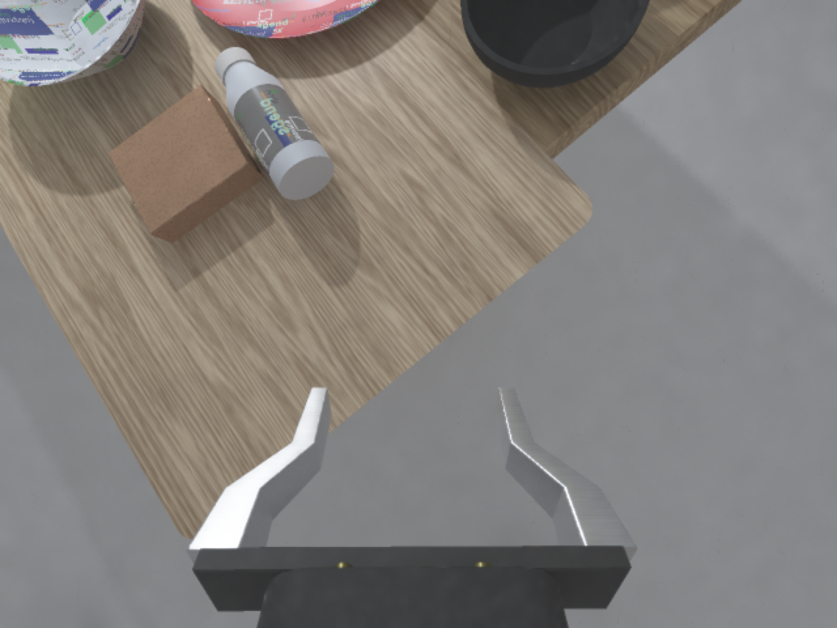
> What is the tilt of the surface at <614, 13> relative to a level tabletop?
43°
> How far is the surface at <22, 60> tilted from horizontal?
45°
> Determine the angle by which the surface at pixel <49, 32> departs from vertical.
48°
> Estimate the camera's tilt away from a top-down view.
12°
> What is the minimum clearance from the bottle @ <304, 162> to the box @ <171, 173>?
0.3 in
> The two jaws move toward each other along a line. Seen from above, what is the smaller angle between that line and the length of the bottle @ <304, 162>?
57°
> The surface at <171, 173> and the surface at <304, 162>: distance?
4.5 in
